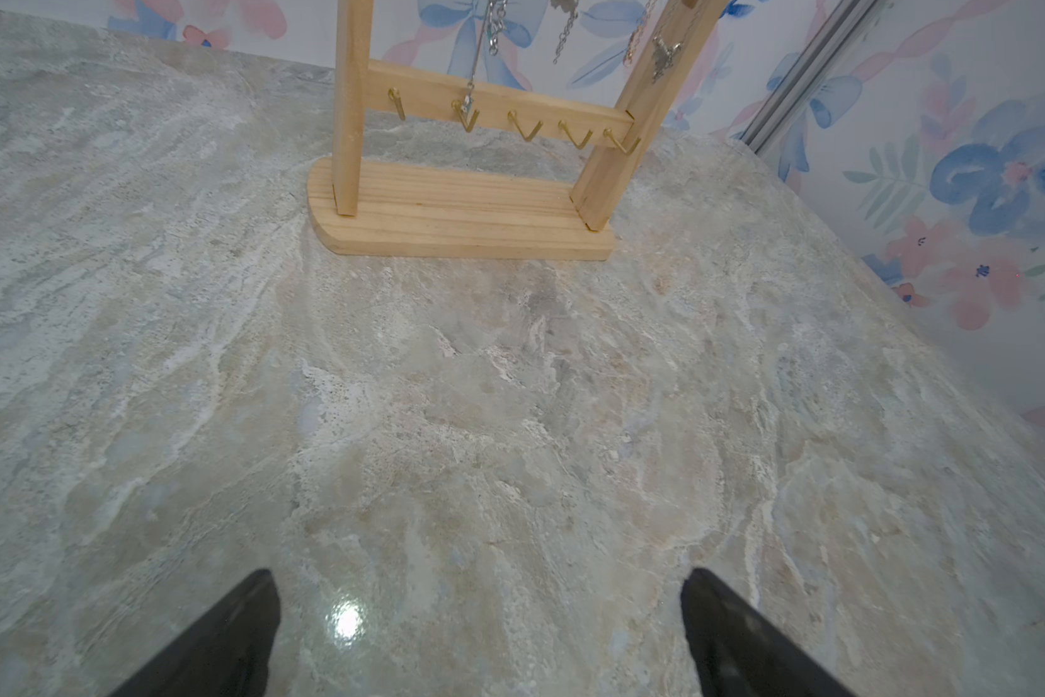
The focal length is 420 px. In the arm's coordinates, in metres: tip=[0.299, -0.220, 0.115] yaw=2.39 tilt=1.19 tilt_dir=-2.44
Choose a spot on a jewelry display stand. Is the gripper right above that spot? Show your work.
Jewelry display stand: pixel (385, 208)
Where the gripper would land: (410, 648)
Error right in the image ≈ -0.049 m
Error up in the image ≈ 0.242 m
Image right, in the arm's axes = (cos(yaw), sin(yaw)) = (cos(2.39), sin(2.39)) = (-0.731, 0.683)
Image up, in the arm's axes = (-sin(yaw), cos(yaw)) = (-0.683, -0.731)
Move = error right × image right + error up × image up = -0.049 × (-0.731, 0.683) + 0.242 × (-0.683, -0.731) = (-0.129, -0.210) m
Goal = tip + move = (0.299, -0.220) + (-0.129, -0.210) = (0.170, -0.430) m
Distance to move = √((-0.129)² + (-0.210)²) = 0.246 m
Lined up (within 0.02 m)? 0.246 ≥ 0.02, so no
